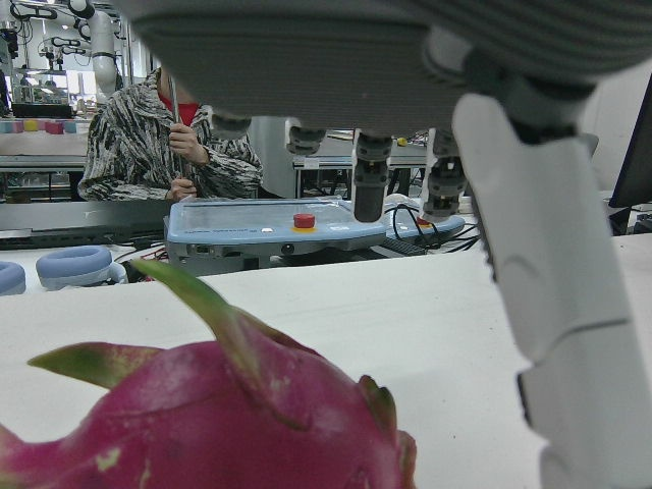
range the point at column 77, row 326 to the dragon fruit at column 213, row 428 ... 29.8 centimetres
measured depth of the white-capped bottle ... No white-capped bottle in this image
